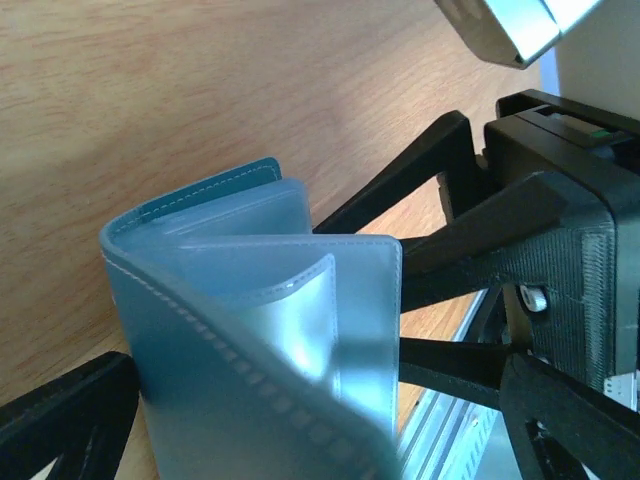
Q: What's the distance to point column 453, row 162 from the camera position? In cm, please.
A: Estimated at 14.4 centimetres.
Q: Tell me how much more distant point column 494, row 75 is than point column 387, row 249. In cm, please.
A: About 27.2 centimetres further away.
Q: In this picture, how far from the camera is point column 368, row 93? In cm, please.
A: Somewhere near 20.9 centimetres.
